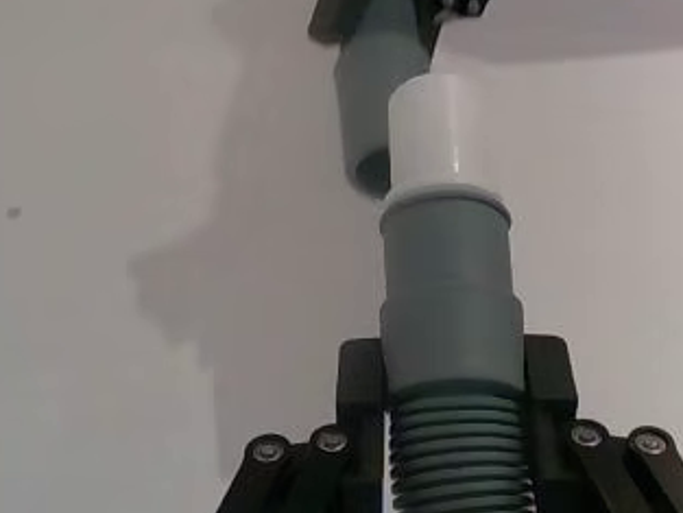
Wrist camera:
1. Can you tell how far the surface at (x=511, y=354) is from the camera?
Roughly 0.160 metres from the viewpoint.
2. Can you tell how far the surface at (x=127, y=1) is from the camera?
Roughly 0.485 metres from the viewpoint.
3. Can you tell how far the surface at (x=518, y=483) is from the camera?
Roughly 0.153 metres from the viewpoint.
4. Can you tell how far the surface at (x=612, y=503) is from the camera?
Roughly 0.136 metres from the viewpoint.
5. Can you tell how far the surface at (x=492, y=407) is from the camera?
Roughly 0.157 metres from the viewpoint.
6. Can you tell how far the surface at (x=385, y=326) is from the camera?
Roughly 0.169 metres from the viewpoint.
